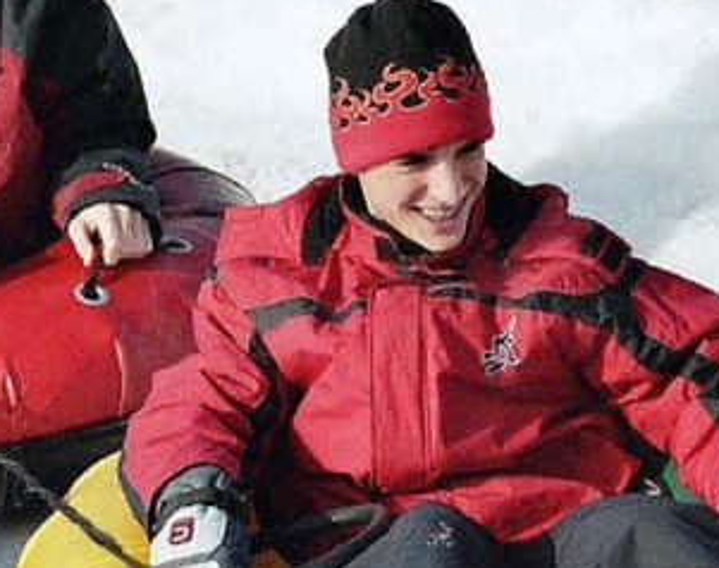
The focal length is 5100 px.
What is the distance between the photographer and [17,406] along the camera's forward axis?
30.3ft

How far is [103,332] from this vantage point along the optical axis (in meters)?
9.43

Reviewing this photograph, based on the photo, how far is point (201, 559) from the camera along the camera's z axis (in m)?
7.35

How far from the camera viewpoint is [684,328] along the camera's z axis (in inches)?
300

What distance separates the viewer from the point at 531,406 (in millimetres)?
7723

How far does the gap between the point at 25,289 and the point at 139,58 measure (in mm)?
4928

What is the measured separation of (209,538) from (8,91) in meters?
2.74

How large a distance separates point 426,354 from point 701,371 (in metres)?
0.41

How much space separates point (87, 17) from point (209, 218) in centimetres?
52

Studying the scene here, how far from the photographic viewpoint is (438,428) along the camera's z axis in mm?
7611

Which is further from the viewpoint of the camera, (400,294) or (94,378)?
(94,378)

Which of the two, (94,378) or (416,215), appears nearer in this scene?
(416,215)

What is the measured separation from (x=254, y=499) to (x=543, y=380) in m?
0.62

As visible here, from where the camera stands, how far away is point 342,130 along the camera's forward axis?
303 inches

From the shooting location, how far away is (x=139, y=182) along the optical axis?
32.7ft

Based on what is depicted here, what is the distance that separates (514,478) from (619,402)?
0.24 m

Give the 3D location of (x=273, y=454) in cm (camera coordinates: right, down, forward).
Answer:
(-14, 27, 813)

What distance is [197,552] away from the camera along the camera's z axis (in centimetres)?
737

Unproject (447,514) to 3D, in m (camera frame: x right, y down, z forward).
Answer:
(0.12, 0.32, 7.13)

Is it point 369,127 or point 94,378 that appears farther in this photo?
point 94,378

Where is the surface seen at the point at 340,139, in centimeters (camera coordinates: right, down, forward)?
(-3, -22, 769)
